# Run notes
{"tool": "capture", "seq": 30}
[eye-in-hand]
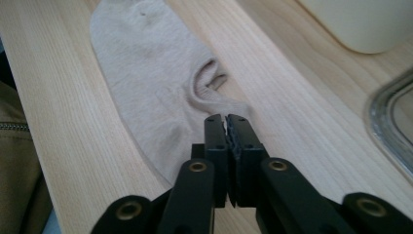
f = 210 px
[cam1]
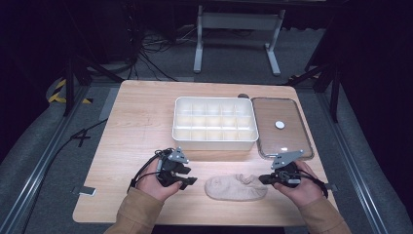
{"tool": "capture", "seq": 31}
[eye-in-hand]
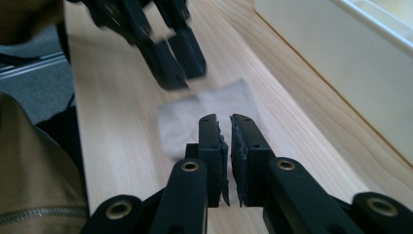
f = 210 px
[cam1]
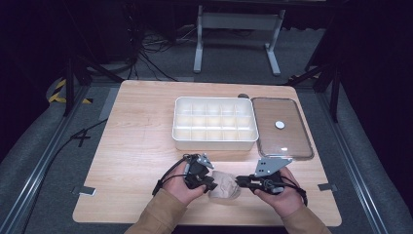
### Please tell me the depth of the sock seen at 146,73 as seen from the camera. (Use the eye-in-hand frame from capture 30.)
172 mm

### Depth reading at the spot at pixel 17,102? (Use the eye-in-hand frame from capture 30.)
222 mm

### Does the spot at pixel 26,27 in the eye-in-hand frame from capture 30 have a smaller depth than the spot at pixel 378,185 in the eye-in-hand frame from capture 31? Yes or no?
no

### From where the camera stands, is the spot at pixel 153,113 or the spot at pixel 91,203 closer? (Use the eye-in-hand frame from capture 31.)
the spot at pixel 91,203

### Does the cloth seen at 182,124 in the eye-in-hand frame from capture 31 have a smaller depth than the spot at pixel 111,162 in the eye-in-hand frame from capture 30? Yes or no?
no

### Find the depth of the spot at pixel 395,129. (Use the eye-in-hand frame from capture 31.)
166 mm

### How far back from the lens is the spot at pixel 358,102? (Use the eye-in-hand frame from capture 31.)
189 mm

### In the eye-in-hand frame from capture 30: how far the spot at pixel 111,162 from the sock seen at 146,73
74 mm

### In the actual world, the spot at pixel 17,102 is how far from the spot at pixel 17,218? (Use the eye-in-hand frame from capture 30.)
117 mm

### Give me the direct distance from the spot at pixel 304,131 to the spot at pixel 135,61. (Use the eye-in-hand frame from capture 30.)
144 mm

